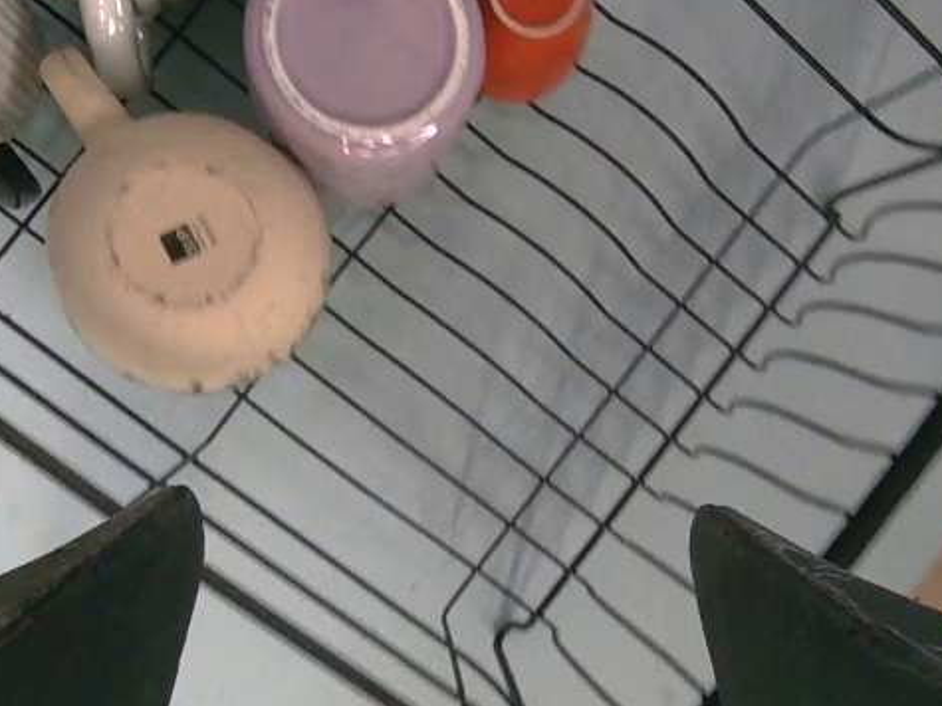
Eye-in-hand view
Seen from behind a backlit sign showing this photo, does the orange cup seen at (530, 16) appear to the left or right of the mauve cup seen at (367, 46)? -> left
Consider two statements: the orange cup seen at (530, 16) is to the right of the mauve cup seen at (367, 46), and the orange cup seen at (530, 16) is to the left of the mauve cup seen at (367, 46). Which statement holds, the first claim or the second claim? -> the first claim
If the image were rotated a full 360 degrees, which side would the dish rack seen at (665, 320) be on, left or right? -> right
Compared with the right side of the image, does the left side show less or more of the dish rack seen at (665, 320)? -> less
